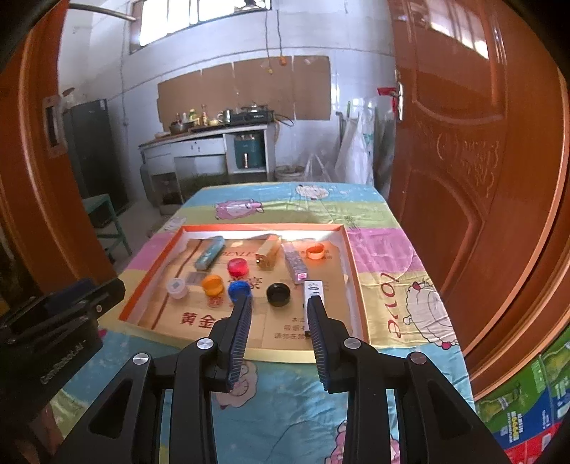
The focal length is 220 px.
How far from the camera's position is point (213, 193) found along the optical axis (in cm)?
61.0

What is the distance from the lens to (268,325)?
9.72 inches

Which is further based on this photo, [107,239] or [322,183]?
[107,239]

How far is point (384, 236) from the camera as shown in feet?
1.262

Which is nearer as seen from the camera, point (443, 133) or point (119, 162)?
point (443, 133)

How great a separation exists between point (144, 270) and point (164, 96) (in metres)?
2.372

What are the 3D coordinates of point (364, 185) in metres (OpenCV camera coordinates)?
(0.247, -0.174, 0.607)

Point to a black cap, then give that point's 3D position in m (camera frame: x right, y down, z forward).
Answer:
(278, 293), at (-0.003, 0.061, 0.270)

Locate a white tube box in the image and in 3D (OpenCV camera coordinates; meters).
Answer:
(313, 288), at (0.041, 0.055, 0.274)

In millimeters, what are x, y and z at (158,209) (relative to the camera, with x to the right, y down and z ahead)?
(-1339, -383, 2122)

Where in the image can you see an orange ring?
(316, 251)

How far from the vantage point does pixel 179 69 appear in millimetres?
1550

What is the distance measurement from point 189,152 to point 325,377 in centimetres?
188.1

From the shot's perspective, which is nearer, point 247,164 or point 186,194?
point 247,164

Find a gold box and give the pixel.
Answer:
[268,253]

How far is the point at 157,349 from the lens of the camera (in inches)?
8.52

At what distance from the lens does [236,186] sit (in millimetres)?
649

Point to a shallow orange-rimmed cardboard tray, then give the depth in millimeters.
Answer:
[347, 251], 318 millimeters

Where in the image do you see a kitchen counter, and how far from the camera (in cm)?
[213,136], 151.8 cm

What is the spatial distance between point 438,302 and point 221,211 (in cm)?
47.4

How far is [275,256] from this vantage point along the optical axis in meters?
0.350

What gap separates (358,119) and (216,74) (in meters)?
1.457

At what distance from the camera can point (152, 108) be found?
180.2cm
